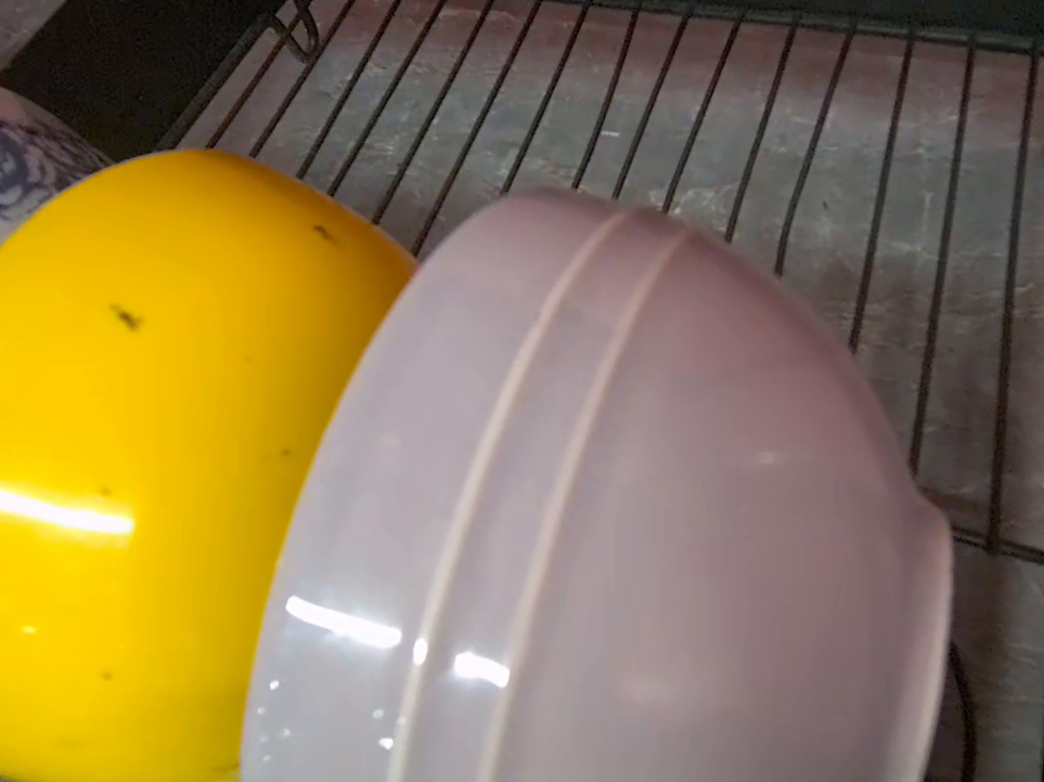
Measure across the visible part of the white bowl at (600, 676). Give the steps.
True span ≈ 6.8 cm
Edges: (281, 555), (935, 711)
Apparent span = √((935 − 281)² + (711 − 555)²) = 672 px
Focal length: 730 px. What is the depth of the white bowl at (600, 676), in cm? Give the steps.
Distance = focal length × true span ÷ apparent span = 730 × 6.8 ÷ 672 = 7.4 cm
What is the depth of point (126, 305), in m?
0.096
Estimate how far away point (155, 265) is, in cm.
10.0
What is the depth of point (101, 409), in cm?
9.2
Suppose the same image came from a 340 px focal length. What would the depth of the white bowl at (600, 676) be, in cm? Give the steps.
Distance = focal length × true span ÷ apparent span = 340 × 6.8 ÷ 672 = 3.4 cm
